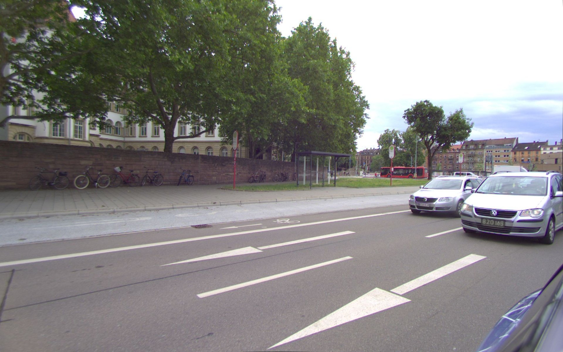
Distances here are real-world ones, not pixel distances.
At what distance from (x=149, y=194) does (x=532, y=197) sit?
14159 millimetres

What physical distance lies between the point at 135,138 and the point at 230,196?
5051 cm

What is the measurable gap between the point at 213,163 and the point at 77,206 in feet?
45.1

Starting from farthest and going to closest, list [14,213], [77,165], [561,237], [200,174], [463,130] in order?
[463,130] → [200,174] → [77,165] → [14,213] → [561,237]

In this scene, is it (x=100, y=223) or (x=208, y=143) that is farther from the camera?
(x=208, y=143)

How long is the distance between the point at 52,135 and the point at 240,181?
1171 inches

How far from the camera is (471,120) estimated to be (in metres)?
39.1

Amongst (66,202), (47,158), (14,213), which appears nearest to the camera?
(14,213)

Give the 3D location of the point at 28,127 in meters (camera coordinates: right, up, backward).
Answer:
(-32.31, 5.59, -37.67)

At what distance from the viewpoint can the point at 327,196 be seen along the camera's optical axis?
1639cm

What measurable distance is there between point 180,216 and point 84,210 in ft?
10.0

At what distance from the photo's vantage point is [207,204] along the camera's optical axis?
12.0 m

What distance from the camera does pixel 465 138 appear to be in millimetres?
39550

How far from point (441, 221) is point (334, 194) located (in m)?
7.60

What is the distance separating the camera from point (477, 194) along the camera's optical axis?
7711 mm

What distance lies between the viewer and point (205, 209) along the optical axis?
11228mm

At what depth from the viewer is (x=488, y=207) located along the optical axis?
6924mm

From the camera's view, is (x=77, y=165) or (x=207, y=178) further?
(x=207, y=178)

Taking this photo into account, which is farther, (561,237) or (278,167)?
(278,167)

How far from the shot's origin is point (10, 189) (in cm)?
1333

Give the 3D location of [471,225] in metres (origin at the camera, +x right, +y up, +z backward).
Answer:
(4.81, -1.26, -7.23)

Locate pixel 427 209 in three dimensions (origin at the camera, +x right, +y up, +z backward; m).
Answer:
(5.53, -1.32, -10.76)

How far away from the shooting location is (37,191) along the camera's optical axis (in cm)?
1313
